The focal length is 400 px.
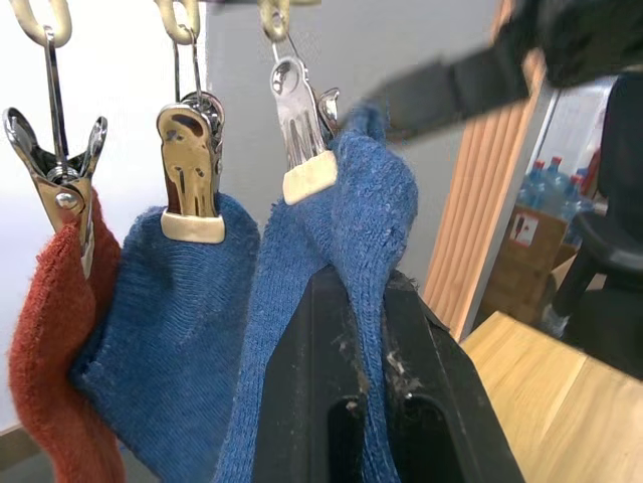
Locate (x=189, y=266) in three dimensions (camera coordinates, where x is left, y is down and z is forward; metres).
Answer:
(0.050, 0.011, 0.151)

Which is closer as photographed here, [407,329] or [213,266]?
[407,329]

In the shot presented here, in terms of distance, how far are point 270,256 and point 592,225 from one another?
967 millimetres

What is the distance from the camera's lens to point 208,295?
0.150m

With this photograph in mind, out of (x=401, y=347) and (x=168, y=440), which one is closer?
(x=401, y=347)

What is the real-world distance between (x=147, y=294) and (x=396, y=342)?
110 millimetres

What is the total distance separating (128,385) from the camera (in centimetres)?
13.0

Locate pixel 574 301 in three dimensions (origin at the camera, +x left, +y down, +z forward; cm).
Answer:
(-60.3, 15.2, 92.2)

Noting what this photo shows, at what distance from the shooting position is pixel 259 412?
0.198 ft

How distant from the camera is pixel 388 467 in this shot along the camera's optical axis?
0.208 ft

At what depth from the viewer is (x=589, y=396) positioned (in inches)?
14.62

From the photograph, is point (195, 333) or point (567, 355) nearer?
point (195, 333)

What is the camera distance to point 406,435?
61 millimetres

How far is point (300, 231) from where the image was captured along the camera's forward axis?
0.109m

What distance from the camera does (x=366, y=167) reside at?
8.7cm

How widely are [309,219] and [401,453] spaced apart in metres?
0.060

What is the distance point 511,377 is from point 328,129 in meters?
0.365
